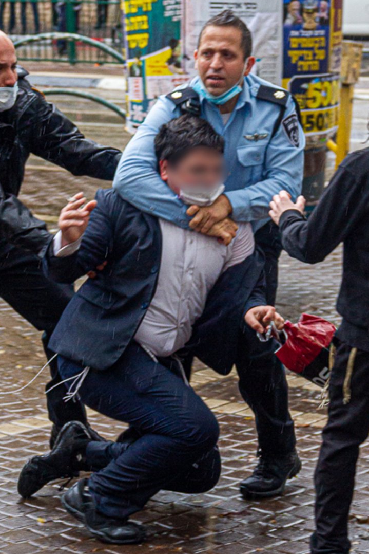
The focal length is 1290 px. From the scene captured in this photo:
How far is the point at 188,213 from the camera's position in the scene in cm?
442

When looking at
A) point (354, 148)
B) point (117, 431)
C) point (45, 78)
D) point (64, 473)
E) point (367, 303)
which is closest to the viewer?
point (367, 303)

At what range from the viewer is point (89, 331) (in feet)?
14.8

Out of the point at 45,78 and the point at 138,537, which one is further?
the point at 45,78

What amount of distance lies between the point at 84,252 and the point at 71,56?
1548 centimetres

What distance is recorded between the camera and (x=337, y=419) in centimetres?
407

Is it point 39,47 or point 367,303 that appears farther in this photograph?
point 39,47

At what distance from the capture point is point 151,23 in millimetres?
7460

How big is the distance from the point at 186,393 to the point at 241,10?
131 inches

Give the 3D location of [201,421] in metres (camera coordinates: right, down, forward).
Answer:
(0.06, 0.49, 4.42)

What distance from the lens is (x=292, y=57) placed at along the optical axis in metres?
7.37

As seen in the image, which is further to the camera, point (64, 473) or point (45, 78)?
point (45, 78)

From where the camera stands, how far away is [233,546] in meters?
4.49

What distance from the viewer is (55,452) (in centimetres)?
476

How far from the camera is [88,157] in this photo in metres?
5.05

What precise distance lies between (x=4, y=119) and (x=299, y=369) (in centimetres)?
150

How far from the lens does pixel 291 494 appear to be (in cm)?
498

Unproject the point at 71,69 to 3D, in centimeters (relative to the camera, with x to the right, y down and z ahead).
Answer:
(-172, -314, 1935)

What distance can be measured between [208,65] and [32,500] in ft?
5.78

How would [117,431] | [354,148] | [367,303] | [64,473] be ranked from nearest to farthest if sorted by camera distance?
[367,303], [64,473], [117,431], [354,148]

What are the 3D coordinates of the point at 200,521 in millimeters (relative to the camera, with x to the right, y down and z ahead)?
(57, 884, 4723)

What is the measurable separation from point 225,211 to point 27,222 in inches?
28.2

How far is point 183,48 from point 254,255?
9.60ft
